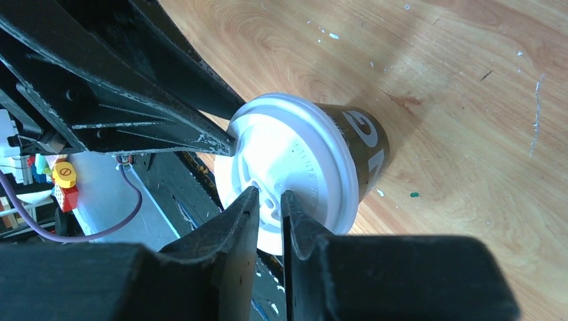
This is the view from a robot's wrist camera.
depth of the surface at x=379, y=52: 20 centimeters
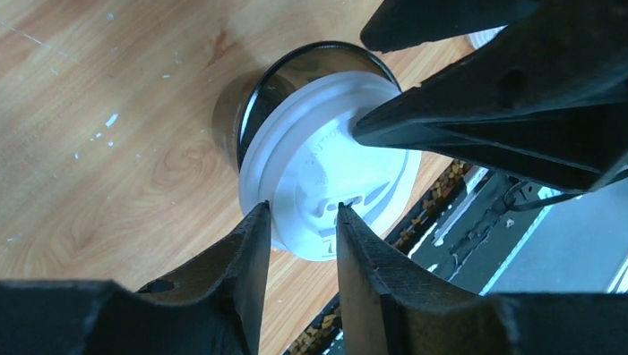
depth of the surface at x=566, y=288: 51 centimeters
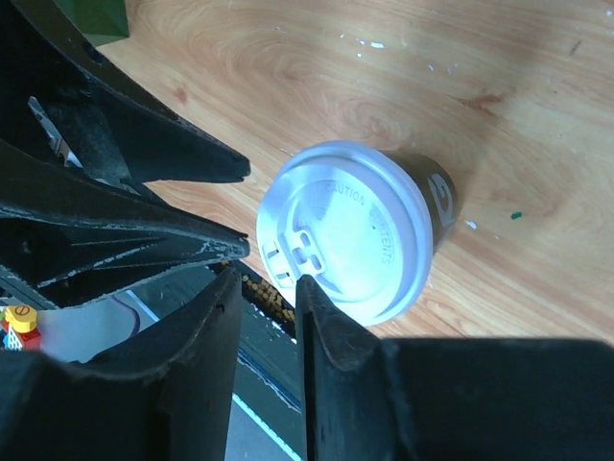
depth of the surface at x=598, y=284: 23 centimeters
